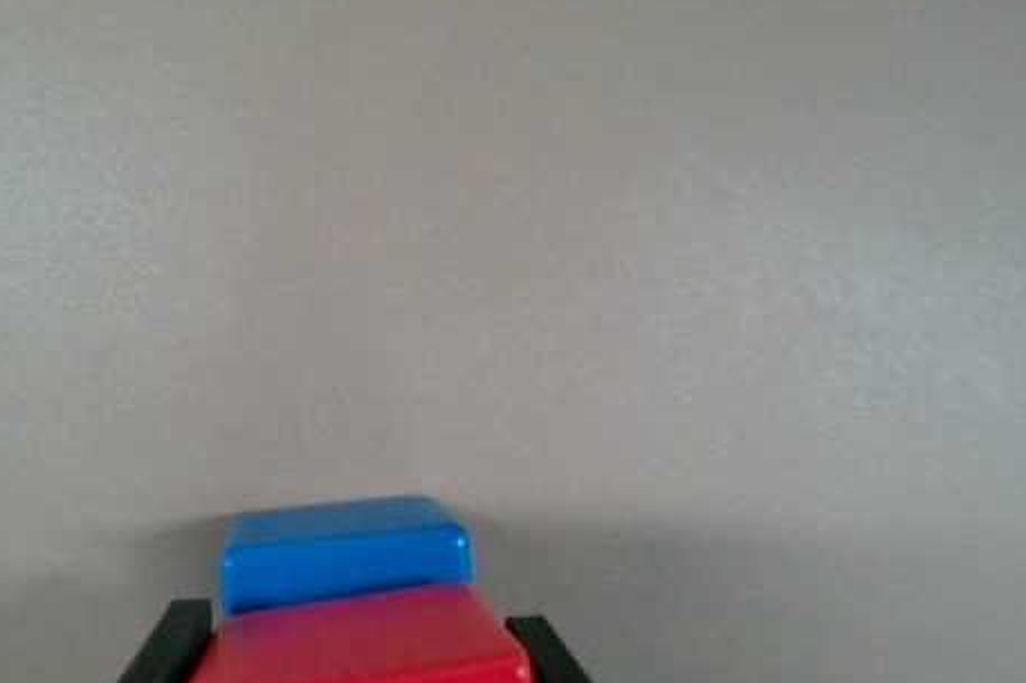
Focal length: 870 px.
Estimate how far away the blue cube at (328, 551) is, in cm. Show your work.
Physical size: about 5.0 cm
Edge pixels: (220, 567), (469, 532)
Size in pixels = sqrt((469 - 220)^2 + (567 - 532)^2) = 251 px
Depth = focal length * physical size / size in pixels = 870 * 5.0 / 251 = 17.3 cm
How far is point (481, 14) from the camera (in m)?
0.23
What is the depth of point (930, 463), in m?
0.24
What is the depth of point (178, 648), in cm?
13.8
